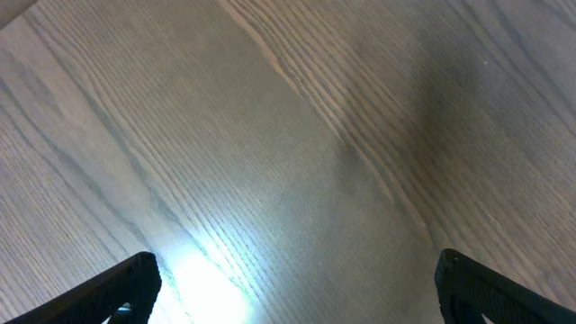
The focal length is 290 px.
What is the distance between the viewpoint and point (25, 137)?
13.13 inches

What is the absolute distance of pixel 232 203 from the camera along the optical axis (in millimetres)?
320

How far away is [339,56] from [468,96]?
150 mm

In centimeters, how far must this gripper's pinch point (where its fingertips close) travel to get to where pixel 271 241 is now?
22.7

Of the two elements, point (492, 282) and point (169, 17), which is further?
point (169, 17)

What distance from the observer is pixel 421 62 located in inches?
12.91

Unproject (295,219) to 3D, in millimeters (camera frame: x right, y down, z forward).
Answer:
(6, 61, 317)

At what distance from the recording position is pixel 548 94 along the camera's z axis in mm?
320

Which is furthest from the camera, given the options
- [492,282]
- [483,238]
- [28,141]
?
[28,141]

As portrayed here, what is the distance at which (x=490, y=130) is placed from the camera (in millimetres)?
319

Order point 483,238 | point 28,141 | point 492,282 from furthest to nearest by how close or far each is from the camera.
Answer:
point 28,141 → point 483,238 → point 492,282

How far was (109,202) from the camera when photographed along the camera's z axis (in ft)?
1.065

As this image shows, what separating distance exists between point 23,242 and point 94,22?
266 millimetres

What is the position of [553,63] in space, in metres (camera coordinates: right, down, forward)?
(0.294, -0.111, 0.323)

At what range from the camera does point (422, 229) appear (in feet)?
1.024

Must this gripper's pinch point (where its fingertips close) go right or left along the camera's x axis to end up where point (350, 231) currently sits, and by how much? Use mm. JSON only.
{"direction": "right", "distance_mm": 66}

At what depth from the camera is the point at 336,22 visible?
1.099 ft

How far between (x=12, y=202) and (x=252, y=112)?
0.956ft

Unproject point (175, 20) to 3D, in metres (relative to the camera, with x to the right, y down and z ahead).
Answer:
(-0.134, -0.167, 0.340)

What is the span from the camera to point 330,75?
33.0 cm

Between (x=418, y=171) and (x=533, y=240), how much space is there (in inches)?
5.54

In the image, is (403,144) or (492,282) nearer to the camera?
(492,282)

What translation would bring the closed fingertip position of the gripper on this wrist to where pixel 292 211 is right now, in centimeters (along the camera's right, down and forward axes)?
(0.3, 1.9, 22.3)

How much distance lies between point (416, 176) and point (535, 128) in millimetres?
142

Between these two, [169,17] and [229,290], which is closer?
[229,290]

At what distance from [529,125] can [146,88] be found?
43.2cm

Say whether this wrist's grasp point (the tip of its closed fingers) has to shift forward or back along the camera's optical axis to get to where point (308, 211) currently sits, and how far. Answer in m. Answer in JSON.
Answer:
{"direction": "forward", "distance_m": 0.222}
